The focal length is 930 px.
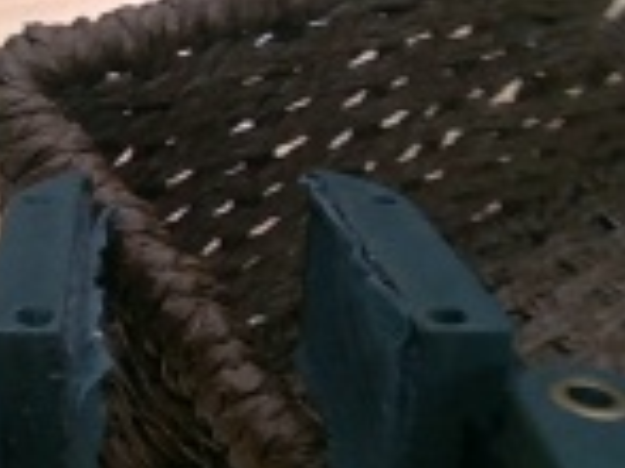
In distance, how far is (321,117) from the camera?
0.623ft

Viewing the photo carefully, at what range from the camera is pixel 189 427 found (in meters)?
0.101

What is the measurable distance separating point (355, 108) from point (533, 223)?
0.090m

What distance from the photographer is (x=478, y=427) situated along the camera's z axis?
7.9 cm

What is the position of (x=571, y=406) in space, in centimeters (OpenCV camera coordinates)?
(1.8, 1.3, 7.4)

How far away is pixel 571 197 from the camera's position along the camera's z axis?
0.276 metres

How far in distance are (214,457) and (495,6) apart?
0.136m

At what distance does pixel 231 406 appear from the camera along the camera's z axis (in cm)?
9.2

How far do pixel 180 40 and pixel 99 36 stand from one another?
15 millimetres

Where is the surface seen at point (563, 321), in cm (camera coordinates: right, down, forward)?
(6.0, 2.1, 24.9)

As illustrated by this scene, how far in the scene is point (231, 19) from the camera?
0.525ft

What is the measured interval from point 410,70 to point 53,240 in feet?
0.418

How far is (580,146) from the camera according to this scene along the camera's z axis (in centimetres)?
26.7

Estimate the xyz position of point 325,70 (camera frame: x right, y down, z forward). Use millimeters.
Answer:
(2, -32, 183)

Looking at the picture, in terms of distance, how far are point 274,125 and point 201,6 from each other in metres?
0.033

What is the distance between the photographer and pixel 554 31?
223 mm

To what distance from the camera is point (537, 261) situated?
10.22 inches

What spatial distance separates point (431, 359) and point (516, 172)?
7.23 inches
